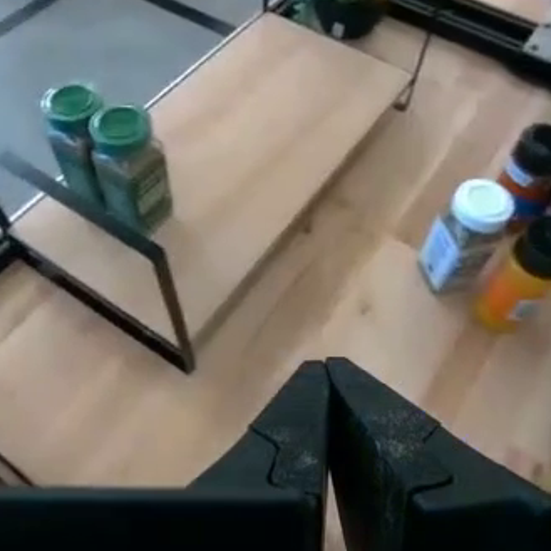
To move the view from the green-lidded jar at column 128, row 151 over to the white-topped jar at column 468, row 231, should the camera pan right or left? -> right
If a robot mixed up left and right and fetched what it thought was the right one of the white-topped jar at column 468, row 231 and the green-lidded jar at column 128, row 151 in this image, which would it bring, the white-topped jar at column 468, row 231 or the green-lidded jar at column 128, row 151? -> the green-lidded jar
